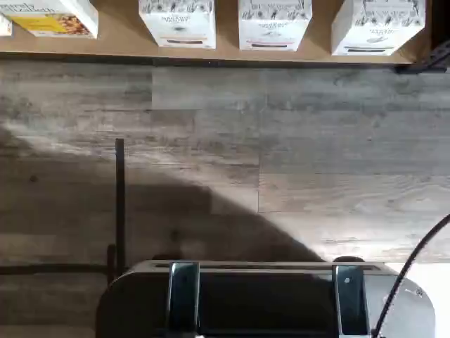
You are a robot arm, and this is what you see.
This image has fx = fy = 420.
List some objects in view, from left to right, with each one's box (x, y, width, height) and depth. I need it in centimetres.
1. white tea box: [0, 0, 98, 38]; 78.4 cm
2. wooden shelf: [0, 0, 430, 64]; 89.2 cm
3. white tea box: [139, 0, 77, 49]; 75.5 cm
4. white tea box: [239, 0, 73, 51]; 72.8 cm
5. white tea box: [331, 0, 95, 56]; 71.1 cm

